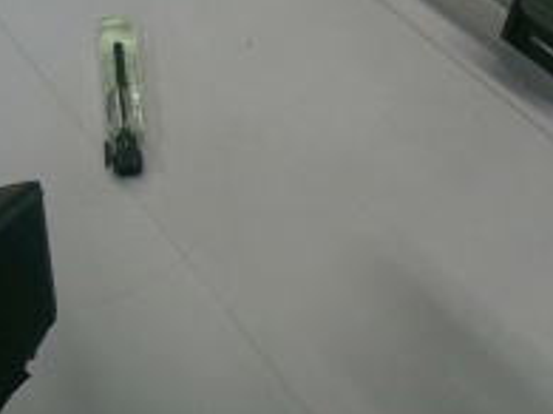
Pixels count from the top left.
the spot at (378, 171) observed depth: 0.162 meters
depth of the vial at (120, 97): 0.176 meters
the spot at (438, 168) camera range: 0.160 meters
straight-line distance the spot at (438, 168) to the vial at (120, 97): 0.091 meters
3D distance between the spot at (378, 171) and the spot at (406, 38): 0.043 meters
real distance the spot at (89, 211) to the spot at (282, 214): 0.054 meters
